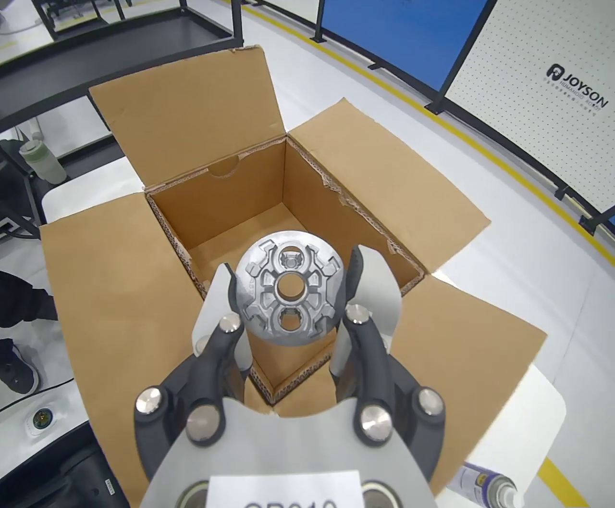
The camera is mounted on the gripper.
### whats closer to the camera the point at column 221, row 243 or the point at column 414, row 496
The point at column 414, row 496

### Tell me how far into the scene the point at column 135, row 498 sits, measured from the camera.
About 5.9 inches

### Based on this photo, what's the distance between the point at column 221, row 243 and the point at column 487, row 414?
About 16.8 inches

### Do you think the point at column 461, row 196 or the point at column 379, row 370 is closer to the camera?
The point at column 379, row 370

### Which lies at a shorter distance from the camera: the point at column 509, row 89 or the point at column 487, row 414?
The point at column 487, row 414

### Estimate the real-world distance between the point at column 509, row 89 and the point at column 461, row 196.
About 82.4 inches

